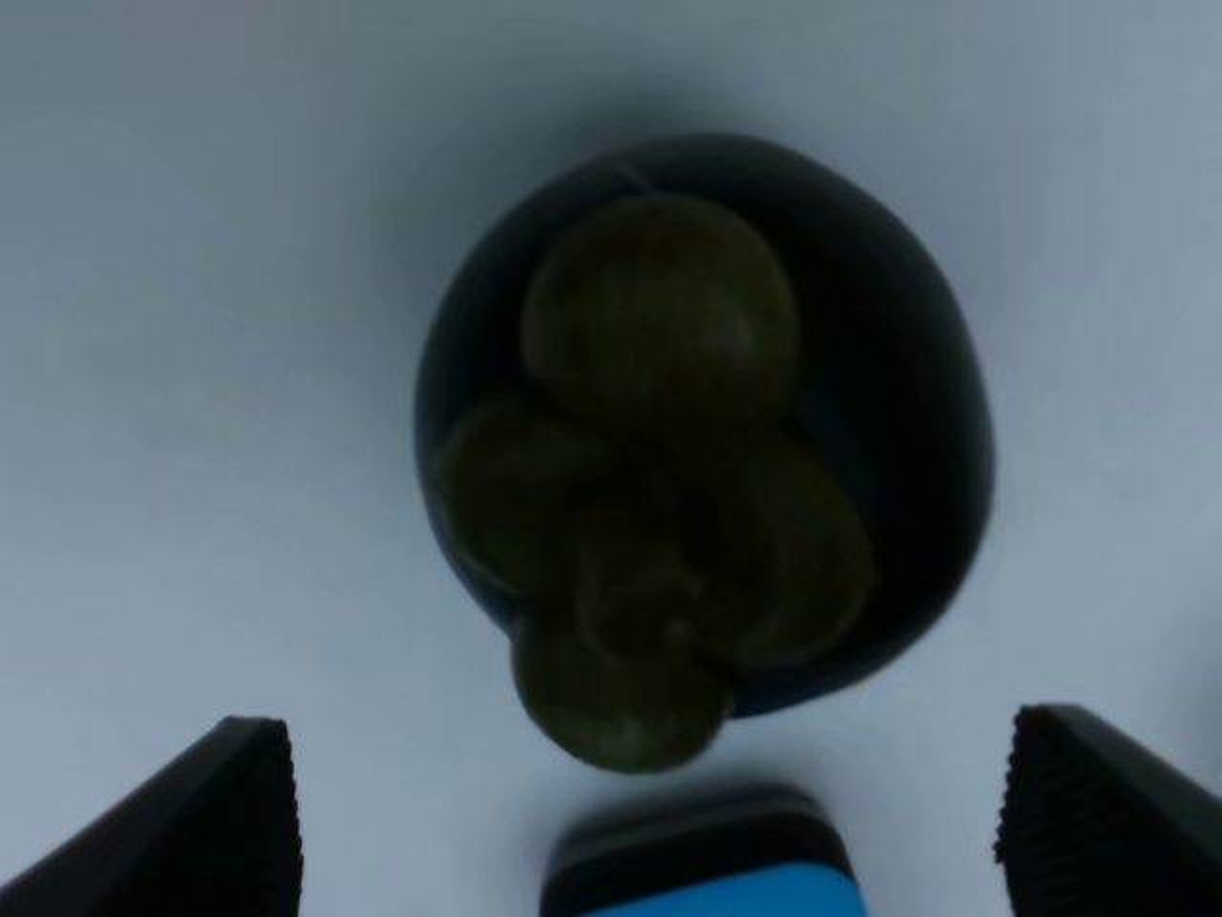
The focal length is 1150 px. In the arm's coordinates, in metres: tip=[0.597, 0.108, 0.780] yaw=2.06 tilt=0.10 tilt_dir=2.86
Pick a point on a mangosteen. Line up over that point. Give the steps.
Mangosteen: pixel (770, 545)
Where the gripper would land: (627, 601)
Offset right in the picture ~ 0.008 m
Offset up in the picture ~ 0.031 m
Picture right, in the arm's axes = (cos(yaw), sin(yaw)) = (cos(2.06), sin(2.06)) = (-0.470, 0.883)
Picture up, in the arm's axes = (-sin(yaw), cos(yaw)) = (-0.883, -0.470)
Move = offset right * picture right + offset up * picture up = 0.008 * (-0.470, 0.883) + 0.031 * (-0.883, -0.470) = (-0.031, -0.008) m
New position = tip + move = (0.597, 0.108) + (-0.031, -0.008) = (0.566, 0.100) m
Distance to move = sqrt((-0.031)**2 + (-0.008)**2) = 0.032 m
Already lined up (within 0.02 m)? 0.032 >= 0.02, so no
